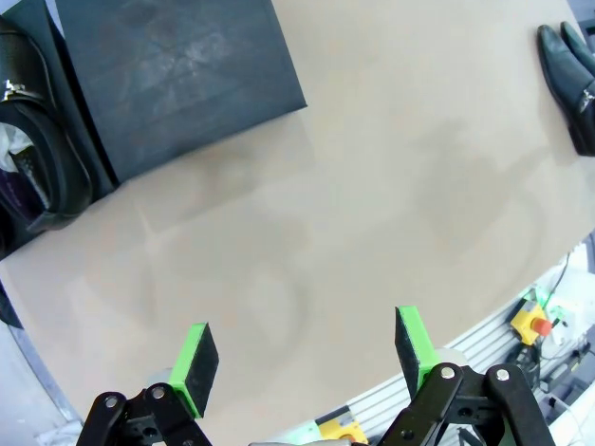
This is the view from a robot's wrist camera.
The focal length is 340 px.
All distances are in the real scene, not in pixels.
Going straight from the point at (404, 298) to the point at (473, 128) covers 27.4 centimetres.
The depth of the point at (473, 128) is 46.2 centimetres.
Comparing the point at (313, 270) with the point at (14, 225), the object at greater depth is the point at (313, 270).
